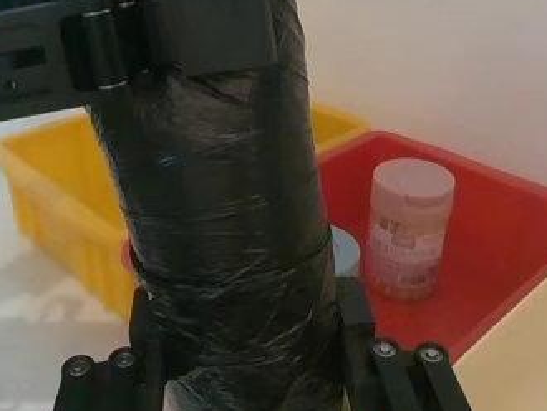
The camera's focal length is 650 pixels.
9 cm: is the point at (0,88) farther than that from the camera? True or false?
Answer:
True
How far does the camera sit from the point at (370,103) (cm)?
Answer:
56.4 cm
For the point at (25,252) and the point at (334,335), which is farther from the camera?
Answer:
The point at (25,252)
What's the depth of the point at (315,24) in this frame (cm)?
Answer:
57.3 cm
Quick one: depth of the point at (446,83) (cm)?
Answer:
50.9 cm
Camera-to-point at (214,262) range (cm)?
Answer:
14.4 cm
